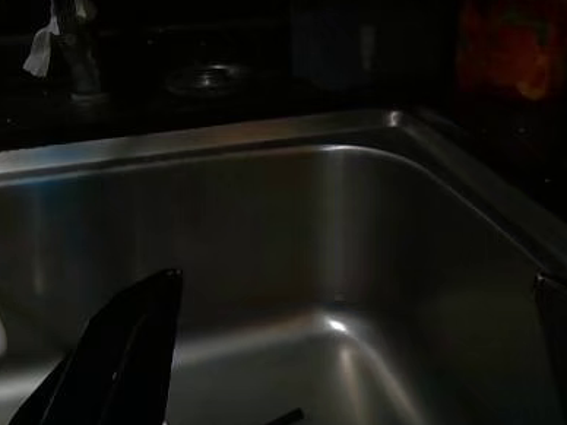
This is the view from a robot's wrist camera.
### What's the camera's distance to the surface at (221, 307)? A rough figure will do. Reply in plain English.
The camera sees the surface at (221, 307) at a depth of 52 cm.

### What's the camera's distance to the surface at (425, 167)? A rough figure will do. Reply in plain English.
The camera sees the surface at (425, 167) at a depth of 44 cm.

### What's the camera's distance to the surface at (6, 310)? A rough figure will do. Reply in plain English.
The camera sees the surface at (6, 310) at a depth of 48 cm.

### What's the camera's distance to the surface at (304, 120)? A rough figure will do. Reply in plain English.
The camera sees the surface at (304, 120) at a depth of 50 cm.

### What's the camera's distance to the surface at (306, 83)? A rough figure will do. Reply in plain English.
The camera sees the surface at (306, 83) at a depth of 53 cm.

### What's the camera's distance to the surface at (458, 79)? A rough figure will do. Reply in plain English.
The camera sees the surface at (458, 79) at a depth of 49 cm.

